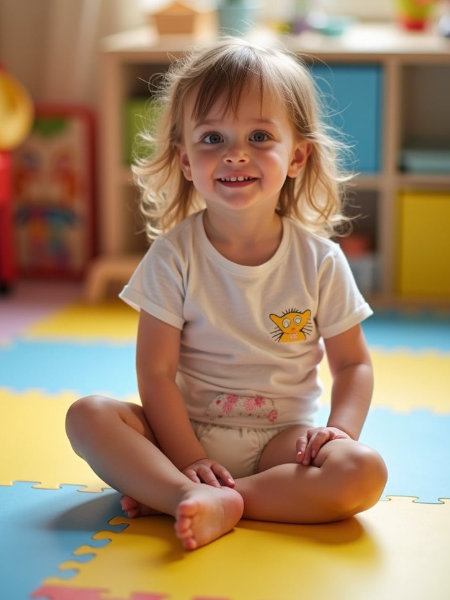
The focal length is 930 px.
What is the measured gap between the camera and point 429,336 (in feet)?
6.36

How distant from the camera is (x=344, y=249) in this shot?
224cm

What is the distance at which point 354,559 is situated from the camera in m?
0.99

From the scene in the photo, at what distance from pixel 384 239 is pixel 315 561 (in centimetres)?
130

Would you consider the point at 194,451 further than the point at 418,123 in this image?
No

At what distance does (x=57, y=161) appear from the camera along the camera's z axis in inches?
96.9

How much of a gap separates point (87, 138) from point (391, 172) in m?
0.81

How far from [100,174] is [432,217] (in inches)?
34.4

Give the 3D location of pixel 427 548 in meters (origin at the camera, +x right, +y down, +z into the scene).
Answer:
(0.22, 0.27, 1.02)

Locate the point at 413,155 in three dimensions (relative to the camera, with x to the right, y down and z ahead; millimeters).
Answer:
(438, -336, 2162)

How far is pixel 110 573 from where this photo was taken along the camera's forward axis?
952 mm

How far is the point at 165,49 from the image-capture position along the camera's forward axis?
6.99 feet

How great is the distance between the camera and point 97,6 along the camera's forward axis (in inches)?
96.0

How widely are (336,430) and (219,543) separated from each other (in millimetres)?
198

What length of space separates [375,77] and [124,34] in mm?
711

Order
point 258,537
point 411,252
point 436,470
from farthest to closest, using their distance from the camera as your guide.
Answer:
point 411,252 > point 436,470 > point 258,537

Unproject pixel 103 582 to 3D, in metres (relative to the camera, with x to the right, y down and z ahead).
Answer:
(-0.12, 0.28, 0.93)

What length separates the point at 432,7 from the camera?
2.34m

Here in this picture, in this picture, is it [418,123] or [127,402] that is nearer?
[127,402]

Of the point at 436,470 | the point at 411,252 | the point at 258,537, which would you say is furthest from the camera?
the point at 411,252

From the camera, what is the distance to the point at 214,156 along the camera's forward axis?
1.14 meters

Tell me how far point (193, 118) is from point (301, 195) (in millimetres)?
216
